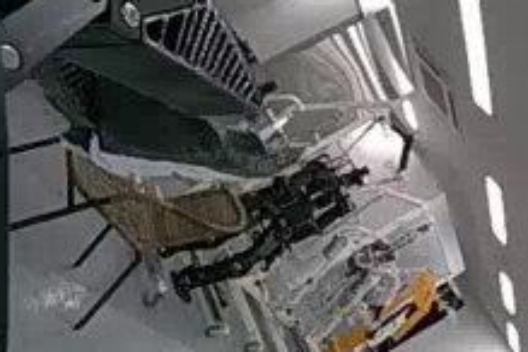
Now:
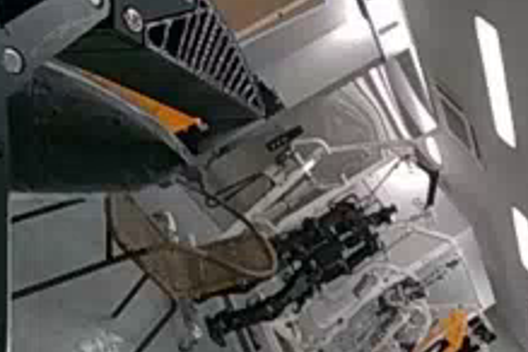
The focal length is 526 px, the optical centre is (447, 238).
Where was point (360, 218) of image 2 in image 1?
[331, 178]
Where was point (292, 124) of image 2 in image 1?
[266, 78]
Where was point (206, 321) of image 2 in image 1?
[171, 276]
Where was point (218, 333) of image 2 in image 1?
[183, 289]
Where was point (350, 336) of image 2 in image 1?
[319, 296]
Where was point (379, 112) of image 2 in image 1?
[356, 71]
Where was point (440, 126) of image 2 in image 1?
[417, 90]
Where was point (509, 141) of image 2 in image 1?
[487, 109]
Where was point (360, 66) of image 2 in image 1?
[337, 23]
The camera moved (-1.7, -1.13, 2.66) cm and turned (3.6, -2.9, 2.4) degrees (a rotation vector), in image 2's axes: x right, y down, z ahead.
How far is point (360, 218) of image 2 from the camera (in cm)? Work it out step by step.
In image 1: (331, 178)
Lens distortion: small
Without the rotation = (331, 178) rotated by (-3.6, 2.9, -2.4) degrees = (357, 216)
Shift in x = 357 - 360 = -3 px, too small to triangulate
Depth ~ 328.6 cm
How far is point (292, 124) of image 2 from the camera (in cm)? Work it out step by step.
In image 1: (266, 78)
Lens distortion: small
Without the rotation = (266, 78) rotated by (-3.6, 2.9, -2.4) degrees = (292, 123)
Shift in y = 123 - 124 = -1 px, too small to triangulate
Depth ~ 522.8 cm
